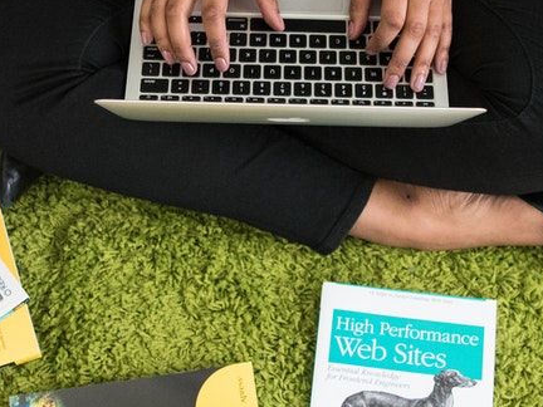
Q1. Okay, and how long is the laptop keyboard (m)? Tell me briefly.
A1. I'd put the laptop keyboard at 0.255m.

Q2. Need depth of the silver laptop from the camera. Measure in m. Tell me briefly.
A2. That's 1.067m.

